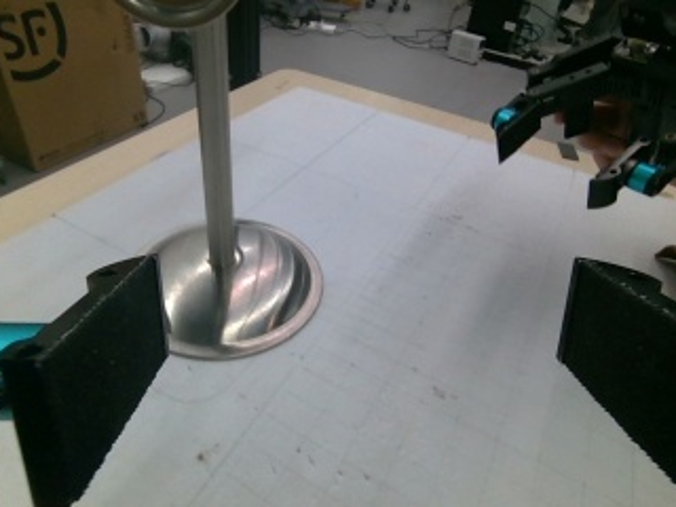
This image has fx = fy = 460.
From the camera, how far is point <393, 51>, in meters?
2.897
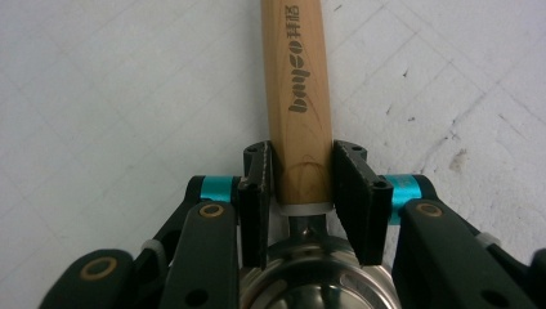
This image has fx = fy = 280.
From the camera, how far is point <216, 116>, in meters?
0.116
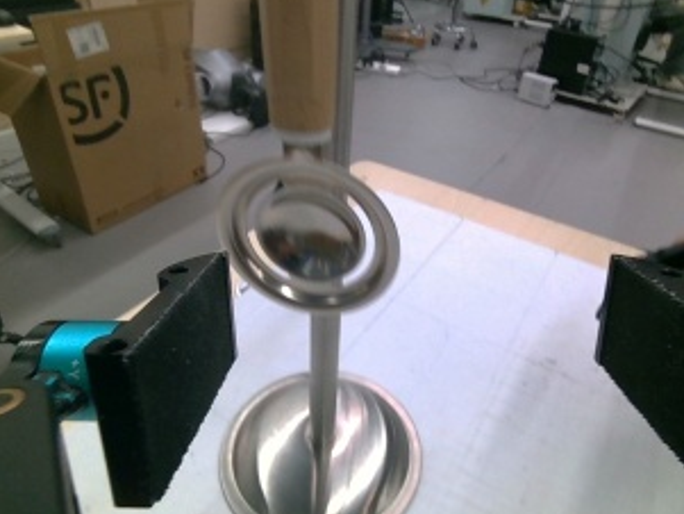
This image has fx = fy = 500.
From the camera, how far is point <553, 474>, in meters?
0.360
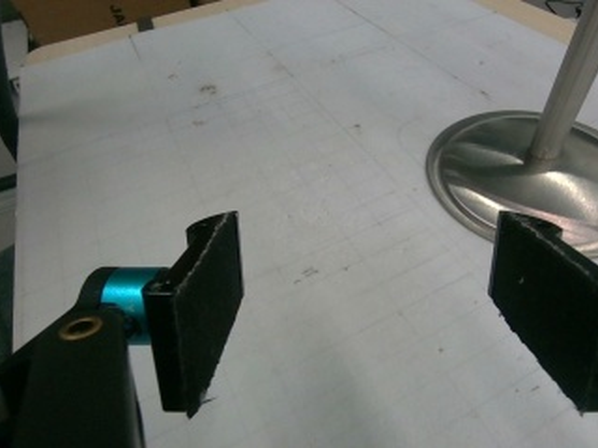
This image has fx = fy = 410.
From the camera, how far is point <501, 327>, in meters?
0.201
